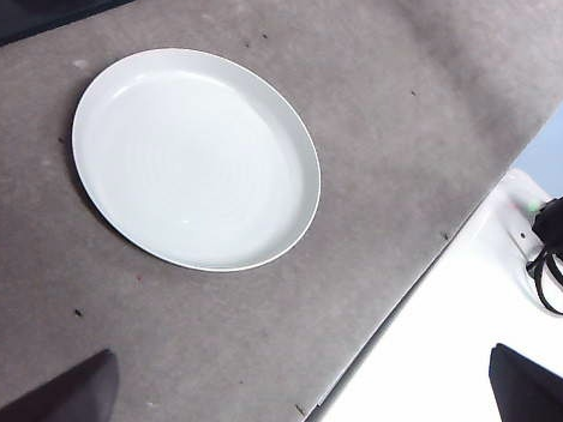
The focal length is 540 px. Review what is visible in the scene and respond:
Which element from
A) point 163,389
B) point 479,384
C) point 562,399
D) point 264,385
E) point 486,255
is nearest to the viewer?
point 562,399

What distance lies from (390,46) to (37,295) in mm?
430

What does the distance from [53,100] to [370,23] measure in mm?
343

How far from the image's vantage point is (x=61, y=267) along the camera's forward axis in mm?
352

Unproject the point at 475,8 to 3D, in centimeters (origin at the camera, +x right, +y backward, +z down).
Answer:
(24.6, -69.1, -25.5)

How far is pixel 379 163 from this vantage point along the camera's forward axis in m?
0.508

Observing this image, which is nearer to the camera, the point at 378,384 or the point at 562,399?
the point at 562,399

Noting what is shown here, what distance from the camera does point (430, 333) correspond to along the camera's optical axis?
1.475ft

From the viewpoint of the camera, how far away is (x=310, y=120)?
495 millimetres

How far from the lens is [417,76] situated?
58.5 cm

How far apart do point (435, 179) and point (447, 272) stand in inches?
3.81

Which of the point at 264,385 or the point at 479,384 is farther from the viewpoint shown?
the point at 479,384

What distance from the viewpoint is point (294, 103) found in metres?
0.495

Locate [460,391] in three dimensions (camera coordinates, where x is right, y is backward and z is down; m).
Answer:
(0.146, -0.437, 0.148)

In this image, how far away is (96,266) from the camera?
360mm

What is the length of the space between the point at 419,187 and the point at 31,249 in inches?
13.19

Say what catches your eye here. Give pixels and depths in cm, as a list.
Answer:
- plate [195,157]: 42.3 cm

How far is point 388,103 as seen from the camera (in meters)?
0.548
